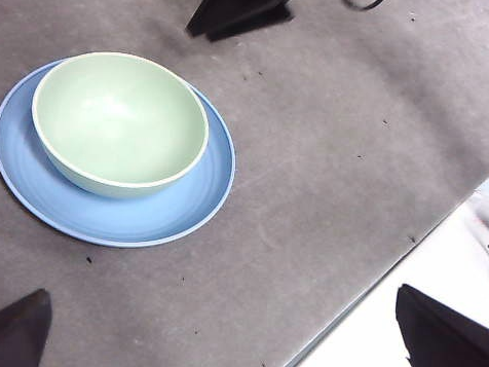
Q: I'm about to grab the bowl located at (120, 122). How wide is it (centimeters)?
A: ~14.0 cm.
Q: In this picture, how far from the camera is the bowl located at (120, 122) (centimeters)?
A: ~43.5 cm.
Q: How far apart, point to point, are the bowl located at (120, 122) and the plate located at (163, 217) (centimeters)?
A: ~10.6 cm.
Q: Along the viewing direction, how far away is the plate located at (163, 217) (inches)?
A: ~15.5 in.
